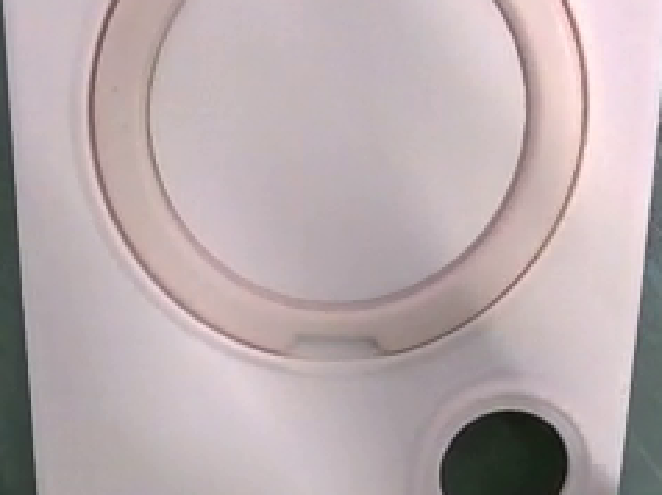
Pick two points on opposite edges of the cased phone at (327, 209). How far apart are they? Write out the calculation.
Actual span ≈ 7.4 cm
Edges: (18, 209), (646, 209)
Span in pixels = 646 − 18 = 628 px
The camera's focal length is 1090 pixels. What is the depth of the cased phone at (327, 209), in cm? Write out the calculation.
Depth = focal length × actual span ÷ span in pixels = 1090 × 7.4 ÷ 628 = 12.8 cm
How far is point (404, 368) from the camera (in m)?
0.13
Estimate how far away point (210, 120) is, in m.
0.12
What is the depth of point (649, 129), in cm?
12.5
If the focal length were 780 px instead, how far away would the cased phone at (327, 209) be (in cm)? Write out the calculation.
Depth = focal length × actual span ÷ span in pixels = 780 × 7.4 ÷ 628 = 9.2 cm
